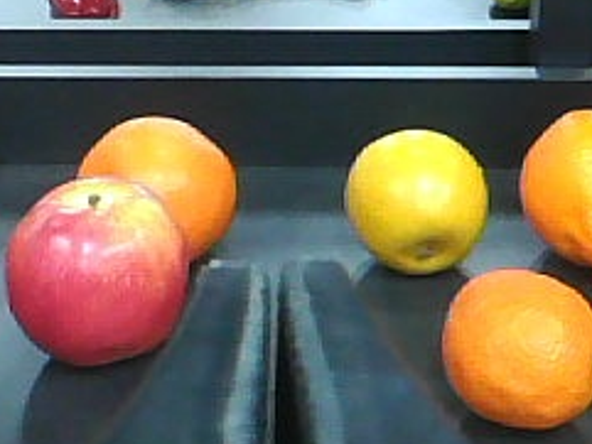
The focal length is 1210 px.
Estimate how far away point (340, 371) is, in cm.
9.3
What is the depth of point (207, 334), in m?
0.100
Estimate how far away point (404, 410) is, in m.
0.088
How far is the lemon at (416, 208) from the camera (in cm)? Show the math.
Actual span ≈ 8.5 cm
Opposite edges: (416, 128), (416, 273)
Span in the image = 273 − 128 = 145 px
Depth = focal length × actual span / span in the image = 1210 × 8.5 / 145 = 70.9 cm
